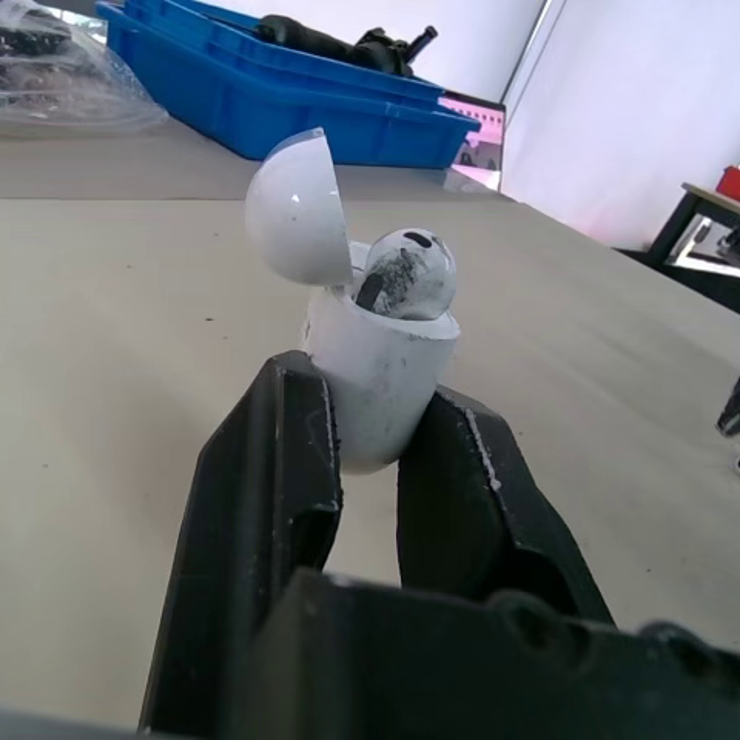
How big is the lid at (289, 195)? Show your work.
Real span ~ 1.9 cm
Edges: (279, 143), (307, 284)
Span in pixels = sqrt((307 - 279)**2 + (284 - 143)**2) = 144 px
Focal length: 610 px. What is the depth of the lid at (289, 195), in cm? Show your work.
Distance = focal length * real span / span in pixels = 610 * 1.9 / 144 = 8.0 cm
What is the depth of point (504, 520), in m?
0.065
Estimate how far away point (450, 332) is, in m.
0.082
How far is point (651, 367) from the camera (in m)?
0.382
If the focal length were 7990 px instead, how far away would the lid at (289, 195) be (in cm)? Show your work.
Distance = focal length * real span / span in pixels = 7990 * 1.9 / 144 = 105.4 cm
